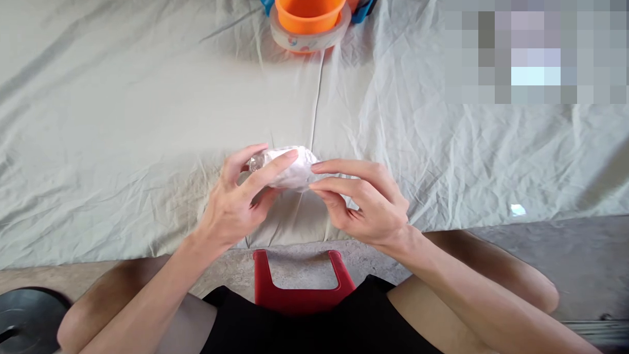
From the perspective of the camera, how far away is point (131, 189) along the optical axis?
17.5cm

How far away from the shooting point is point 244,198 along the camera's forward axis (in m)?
0.135

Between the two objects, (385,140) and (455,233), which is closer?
(385,140)

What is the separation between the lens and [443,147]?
28.7 centimetres

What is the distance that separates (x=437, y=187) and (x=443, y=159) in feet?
0.173

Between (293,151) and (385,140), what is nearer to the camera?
(293,151)

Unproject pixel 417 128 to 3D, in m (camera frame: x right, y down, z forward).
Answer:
(0.141, -0.092, 0.279)

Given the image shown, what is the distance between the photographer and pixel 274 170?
0.443 feet

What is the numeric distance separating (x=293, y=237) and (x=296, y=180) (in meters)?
0.120

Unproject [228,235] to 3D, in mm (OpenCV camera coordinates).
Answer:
(-92, 84, 158)

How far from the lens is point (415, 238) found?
0.694ft

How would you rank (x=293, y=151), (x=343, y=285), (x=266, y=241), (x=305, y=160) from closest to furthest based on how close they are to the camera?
(x=293, y=151) < (x=305, y=160) < (x=266, y=241) < (x=343, y=285)

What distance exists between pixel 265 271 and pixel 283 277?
23.5cm

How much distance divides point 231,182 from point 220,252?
0.111m

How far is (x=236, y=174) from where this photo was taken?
5.93 inches

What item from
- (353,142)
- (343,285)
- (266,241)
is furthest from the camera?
(343,285)

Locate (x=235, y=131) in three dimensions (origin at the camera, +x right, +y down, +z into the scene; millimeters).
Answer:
(-113, -89, 218)

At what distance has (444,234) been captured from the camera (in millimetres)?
428

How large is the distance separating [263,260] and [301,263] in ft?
0.654

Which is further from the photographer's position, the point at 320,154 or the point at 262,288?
the point at 262,288

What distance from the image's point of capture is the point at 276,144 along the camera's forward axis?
23.0cm

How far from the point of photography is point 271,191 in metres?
0.188

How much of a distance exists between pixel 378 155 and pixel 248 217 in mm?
210
